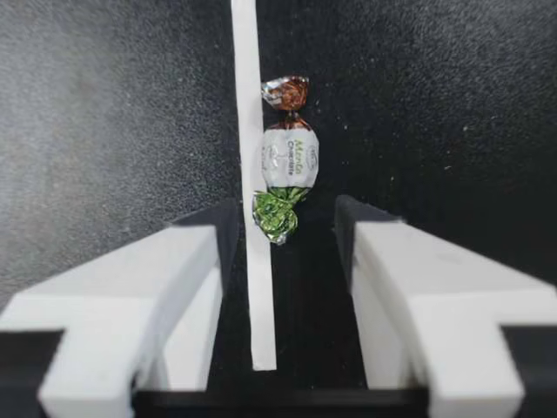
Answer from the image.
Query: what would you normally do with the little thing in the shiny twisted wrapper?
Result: unwrap it and eat it as a sweet
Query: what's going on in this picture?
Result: a wrapped candy with brown and green twisted ends lies partly on a white strip on a dark surface, with white and black gripper fingers on either side in the foreground.
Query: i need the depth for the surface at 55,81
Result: Around 21.0 cm
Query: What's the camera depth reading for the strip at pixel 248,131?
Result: Around 20.6 cm
